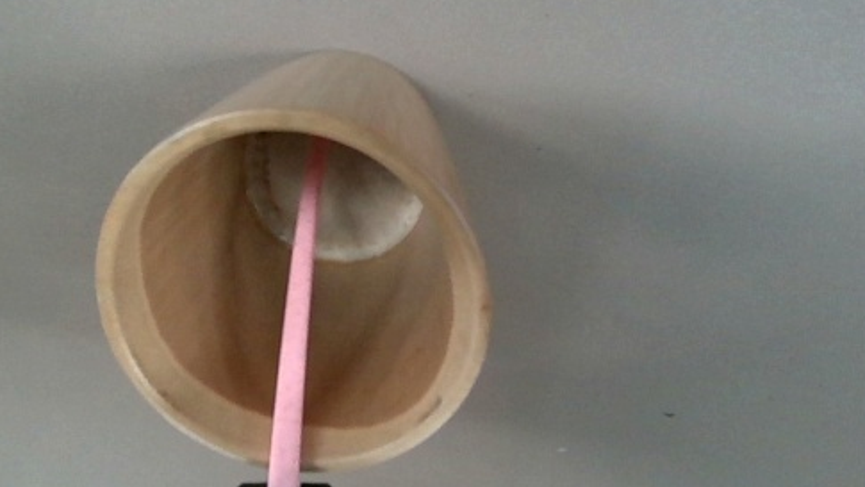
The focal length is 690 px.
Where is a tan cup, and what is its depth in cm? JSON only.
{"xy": [198, 220], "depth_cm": 19.8}
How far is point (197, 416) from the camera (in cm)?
15.8
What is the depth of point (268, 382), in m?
0.183
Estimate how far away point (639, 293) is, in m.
0.271
